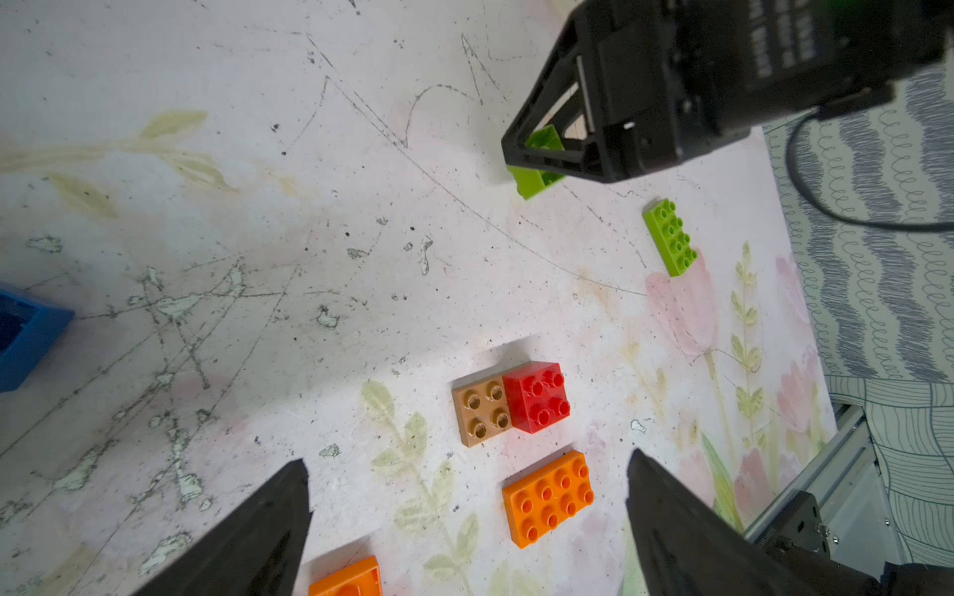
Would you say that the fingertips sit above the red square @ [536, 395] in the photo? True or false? false
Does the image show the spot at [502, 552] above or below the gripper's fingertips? below
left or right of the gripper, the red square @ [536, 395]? right
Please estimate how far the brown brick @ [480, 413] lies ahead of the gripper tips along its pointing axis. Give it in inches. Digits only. 3.5
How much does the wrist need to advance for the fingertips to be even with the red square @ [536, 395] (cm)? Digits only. 8.6
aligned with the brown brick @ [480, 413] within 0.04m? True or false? false
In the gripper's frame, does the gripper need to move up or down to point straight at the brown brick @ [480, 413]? down
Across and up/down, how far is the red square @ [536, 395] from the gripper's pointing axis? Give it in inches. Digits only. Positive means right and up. (1.5, -2.0)
